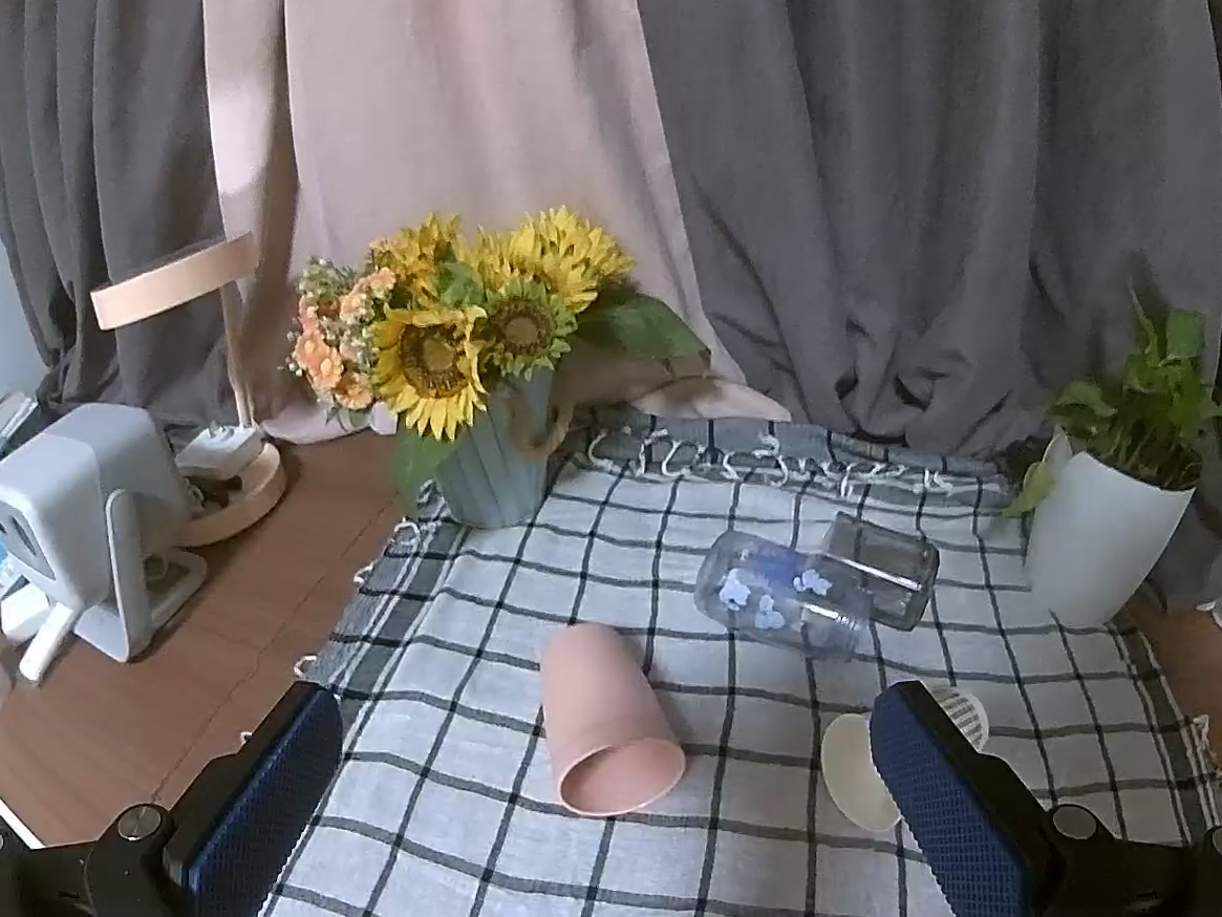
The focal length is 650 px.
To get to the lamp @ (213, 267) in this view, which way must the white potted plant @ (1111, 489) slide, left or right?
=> Left
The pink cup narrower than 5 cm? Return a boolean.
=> False
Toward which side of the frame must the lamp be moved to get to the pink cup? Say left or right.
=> Right
